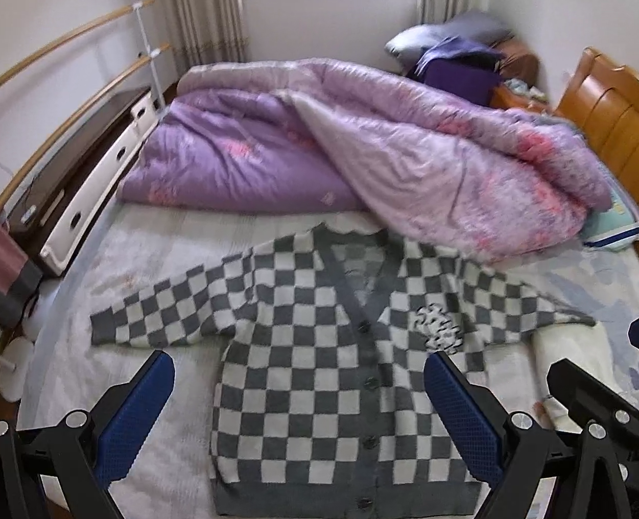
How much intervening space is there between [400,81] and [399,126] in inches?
11.95

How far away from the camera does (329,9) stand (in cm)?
231.6

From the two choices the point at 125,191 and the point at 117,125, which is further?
the point at 117,125

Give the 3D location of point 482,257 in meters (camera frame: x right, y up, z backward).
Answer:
(0.425, 0.008, -0.733)

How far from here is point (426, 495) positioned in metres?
0.439

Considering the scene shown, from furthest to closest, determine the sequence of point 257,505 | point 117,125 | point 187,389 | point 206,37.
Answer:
1. point 206,37
2. point 117,125
3. point 187,389
4. point 257,505

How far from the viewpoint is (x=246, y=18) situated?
2.368 meters

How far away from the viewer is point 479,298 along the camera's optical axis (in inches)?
27.96

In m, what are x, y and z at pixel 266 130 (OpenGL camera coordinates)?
(-0.175, 0.438, -0.983)

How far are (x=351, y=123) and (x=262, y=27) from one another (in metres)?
2.578

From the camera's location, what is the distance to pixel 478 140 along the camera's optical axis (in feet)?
2.793

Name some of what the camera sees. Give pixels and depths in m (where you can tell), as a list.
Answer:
- folded white garment (582,348)
- crumpled purple quilt (375,161): 0.818 m
- grey-and-white checkered cardigan (324,376): 0.596 m
- low cabinet (84,177): 1.398 m

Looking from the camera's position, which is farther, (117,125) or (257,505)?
(117,125)

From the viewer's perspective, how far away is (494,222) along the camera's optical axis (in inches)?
28.76

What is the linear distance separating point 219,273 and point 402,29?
3.064m

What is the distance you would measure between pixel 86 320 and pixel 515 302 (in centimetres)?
112.4

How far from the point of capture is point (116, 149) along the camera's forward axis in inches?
65.95

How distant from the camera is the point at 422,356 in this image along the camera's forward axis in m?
0.625
